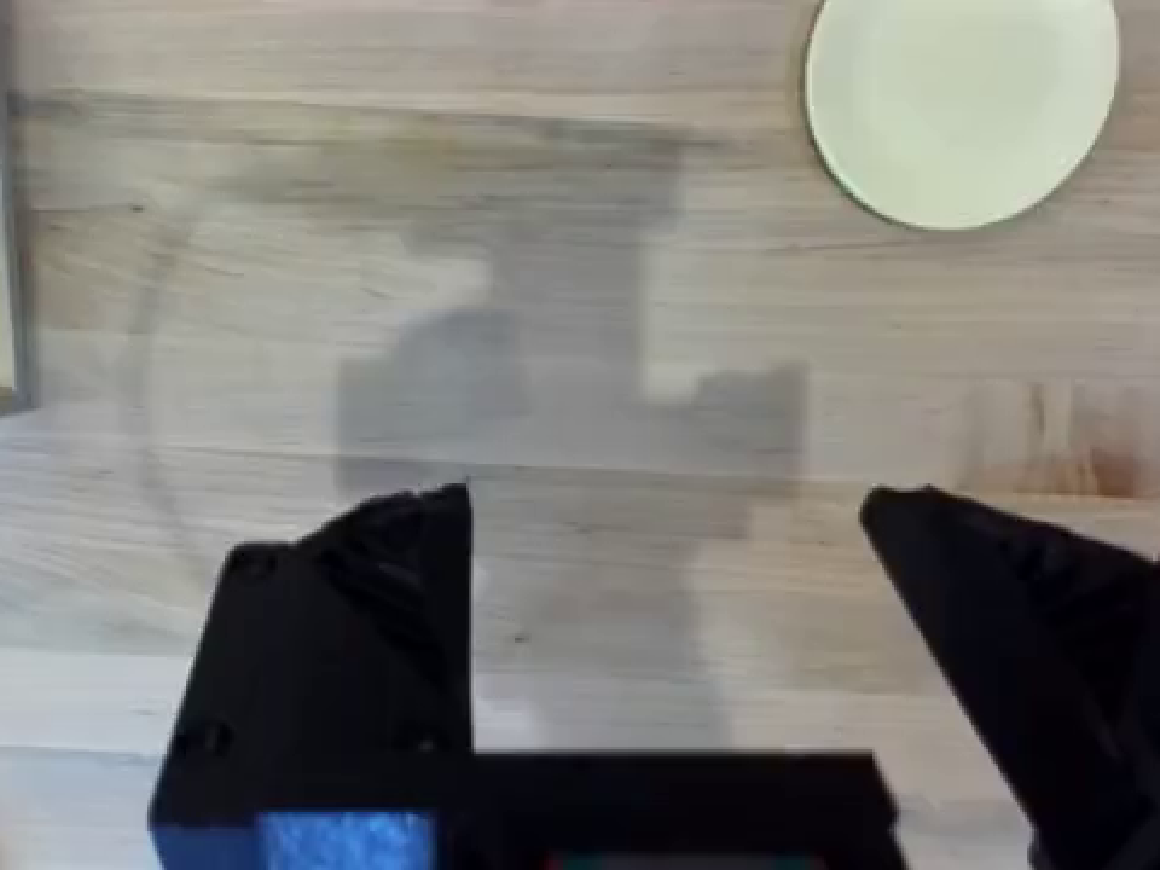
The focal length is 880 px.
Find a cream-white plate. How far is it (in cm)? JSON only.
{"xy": [955, 85], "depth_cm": 33.4}
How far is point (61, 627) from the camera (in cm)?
38.1
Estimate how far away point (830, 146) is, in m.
0.34
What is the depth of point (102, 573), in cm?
37.7
